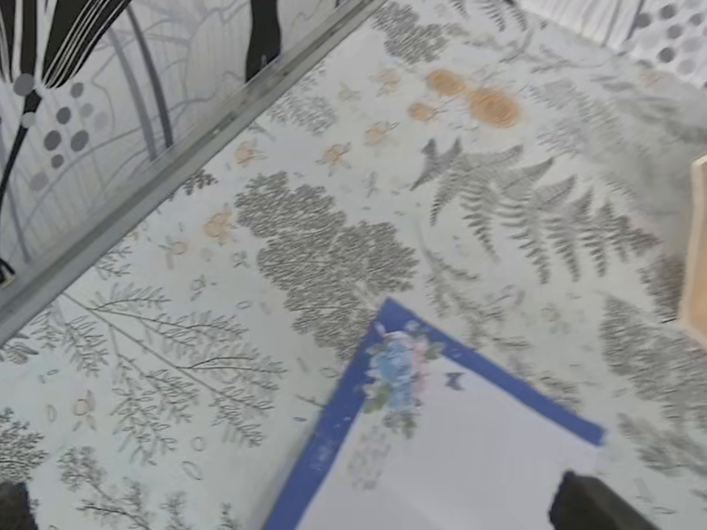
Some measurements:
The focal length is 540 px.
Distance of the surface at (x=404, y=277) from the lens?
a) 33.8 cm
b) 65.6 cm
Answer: a
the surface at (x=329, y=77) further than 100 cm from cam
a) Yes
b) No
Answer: b
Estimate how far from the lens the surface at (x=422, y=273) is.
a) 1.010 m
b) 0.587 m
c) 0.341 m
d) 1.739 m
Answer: c
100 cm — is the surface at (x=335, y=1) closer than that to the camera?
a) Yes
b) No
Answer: a
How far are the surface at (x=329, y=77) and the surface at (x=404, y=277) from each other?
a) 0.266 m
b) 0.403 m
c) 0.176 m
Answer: c
